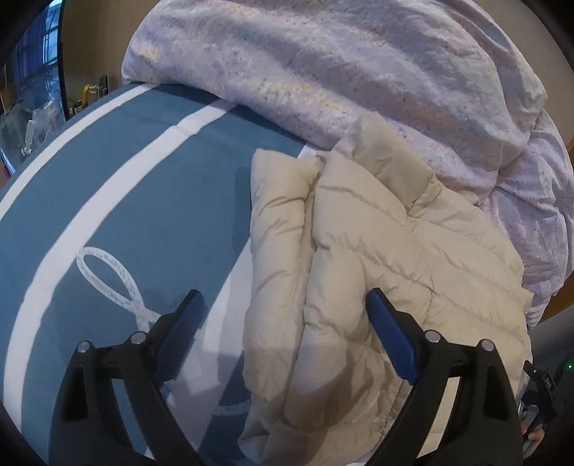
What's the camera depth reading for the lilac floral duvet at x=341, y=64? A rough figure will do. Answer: approx. 18 cm
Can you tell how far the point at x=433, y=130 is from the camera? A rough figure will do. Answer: approx. 21 cm
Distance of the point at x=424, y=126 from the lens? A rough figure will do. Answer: approx. 21 cm
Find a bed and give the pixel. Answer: x=125, y=186
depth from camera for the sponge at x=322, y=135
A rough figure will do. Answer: no sponge in this image
